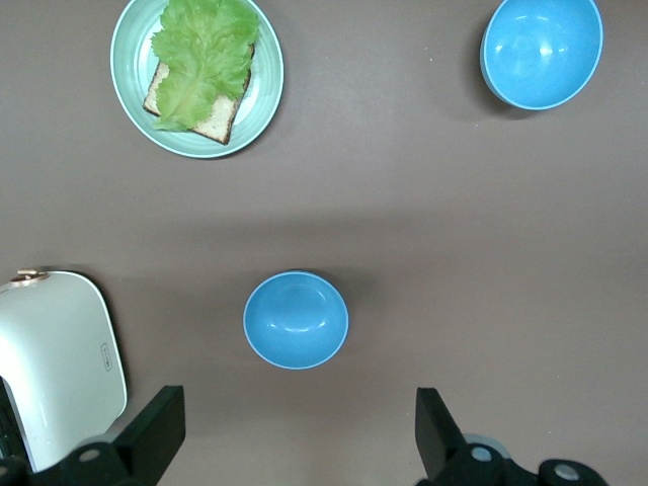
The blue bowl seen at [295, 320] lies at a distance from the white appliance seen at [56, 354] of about 28.3 centimetres.
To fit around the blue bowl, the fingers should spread 13.7 centimetres.
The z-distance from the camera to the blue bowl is 55.2 centimetres.
